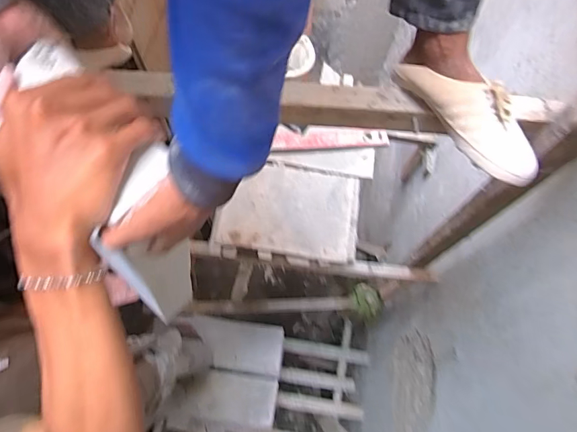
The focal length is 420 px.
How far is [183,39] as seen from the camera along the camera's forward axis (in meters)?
0.248

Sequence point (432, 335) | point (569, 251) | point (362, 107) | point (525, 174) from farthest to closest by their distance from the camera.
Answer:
point (432, 335)
point (569, 251)
point (362, 107)
point (525, 174)

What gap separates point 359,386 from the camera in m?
2.435

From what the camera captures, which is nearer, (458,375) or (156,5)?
(458,375)

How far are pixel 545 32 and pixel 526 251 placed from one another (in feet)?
1.696

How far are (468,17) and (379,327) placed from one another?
2010 millimetres

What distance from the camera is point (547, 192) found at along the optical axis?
825mm

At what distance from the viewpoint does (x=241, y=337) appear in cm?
212.0

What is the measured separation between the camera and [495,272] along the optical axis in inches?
39.85

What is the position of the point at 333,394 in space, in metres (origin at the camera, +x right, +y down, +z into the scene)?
(0.267, 1.061, 2.472)

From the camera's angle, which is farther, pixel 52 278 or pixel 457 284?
pixel 457 284

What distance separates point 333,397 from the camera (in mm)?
2467

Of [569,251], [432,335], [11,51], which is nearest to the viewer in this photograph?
[11,51]

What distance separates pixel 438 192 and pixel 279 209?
0.638 metres

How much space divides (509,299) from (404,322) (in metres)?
0.907

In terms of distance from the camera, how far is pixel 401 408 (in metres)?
1.709

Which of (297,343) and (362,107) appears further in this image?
(297,343)

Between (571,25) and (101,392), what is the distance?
3.452 ft

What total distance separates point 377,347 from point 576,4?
187.1 centimetres

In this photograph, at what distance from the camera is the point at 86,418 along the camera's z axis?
1.146 ft

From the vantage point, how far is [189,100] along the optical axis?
0.267m

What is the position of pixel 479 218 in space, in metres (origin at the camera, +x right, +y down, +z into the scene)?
(0.428, 0.005, 0.932)

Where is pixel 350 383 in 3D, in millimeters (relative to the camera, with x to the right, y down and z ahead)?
(372, 996, 2477)
